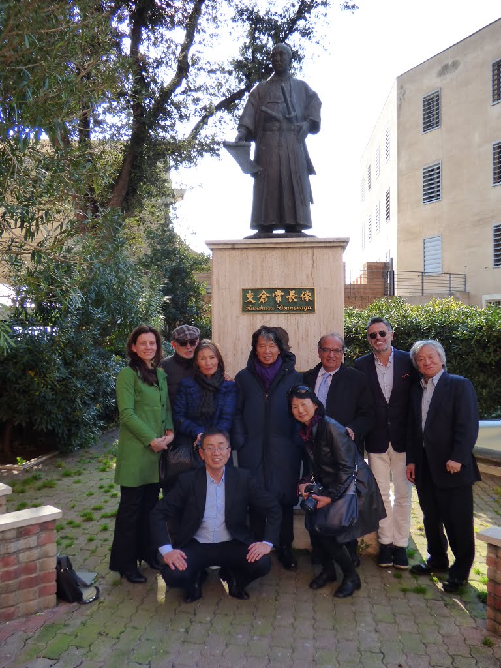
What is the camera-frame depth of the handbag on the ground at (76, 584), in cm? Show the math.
Edge pixels: (67, 556), (67, 603)
Actual size parallel to the image plane ≈ 30.1 cm
Apparent size = 603 - 556 = 47 px
Focal length ≈ 540 px
Depth = focal length · actual size / apparent size = 540 · 30.1 / 47 = 345.8 cm
